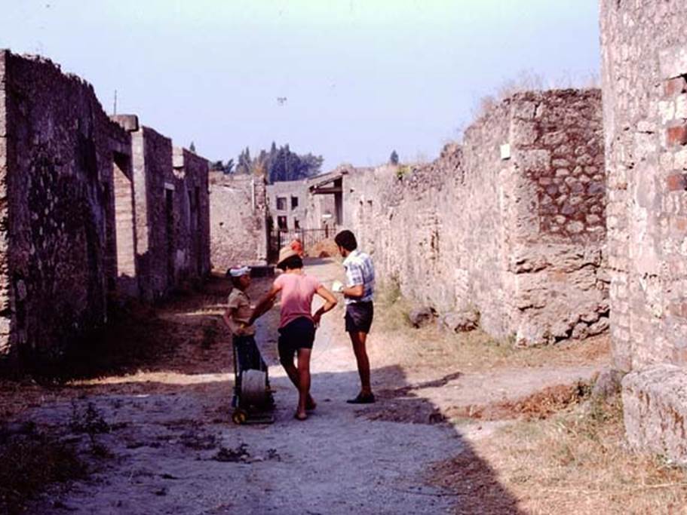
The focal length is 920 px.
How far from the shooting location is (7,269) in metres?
9.16

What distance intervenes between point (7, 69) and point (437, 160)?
7503mm

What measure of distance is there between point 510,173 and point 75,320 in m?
5.73

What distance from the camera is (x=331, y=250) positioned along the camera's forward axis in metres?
38.7

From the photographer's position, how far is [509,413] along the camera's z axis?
732 centimetres

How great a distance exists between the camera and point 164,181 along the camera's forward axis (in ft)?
67.0

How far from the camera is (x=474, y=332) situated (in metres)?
12.4

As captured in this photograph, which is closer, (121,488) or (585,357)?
(121,488)

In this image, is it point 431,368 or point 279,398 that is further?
point 431,368

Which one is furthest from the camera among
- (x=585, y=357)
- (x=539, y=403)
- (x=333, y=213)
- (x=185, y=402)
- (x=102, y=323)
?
(x=333, y=213)

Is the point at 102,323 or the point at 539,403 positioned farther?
the point at 102,323

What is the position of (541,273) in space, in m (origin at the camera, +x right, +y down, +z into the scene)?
(2.35, 0.19, 10.85)

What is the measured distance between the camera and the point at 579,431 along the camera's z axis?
6168 mm

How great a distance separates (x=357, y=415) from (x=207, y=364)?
13.3 feet

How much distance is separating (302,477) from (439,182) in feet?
31.2

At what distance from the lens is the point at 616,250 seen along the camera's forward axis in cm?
736

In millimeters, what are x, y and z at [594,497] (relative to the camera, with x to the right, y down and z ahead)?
(1319, 1260, 4822)

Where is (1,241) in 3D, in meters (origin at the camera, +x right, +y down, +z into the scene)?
(-3.43, -0.16, 9.14)

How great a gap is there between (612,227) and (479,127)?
4990 mm

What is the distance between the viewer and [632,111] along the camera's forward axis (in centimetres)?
676

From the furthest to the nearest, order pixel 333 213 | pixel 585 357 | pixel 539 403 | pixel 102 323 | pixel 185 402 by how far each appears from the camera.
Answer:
pixel 333 213 → pixel 102 323 → pixel 585 357 → pixel 185 402 → pixel 539 403

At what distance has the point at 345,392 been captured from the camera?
929cm

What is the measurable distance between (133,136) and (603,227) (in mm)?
10294
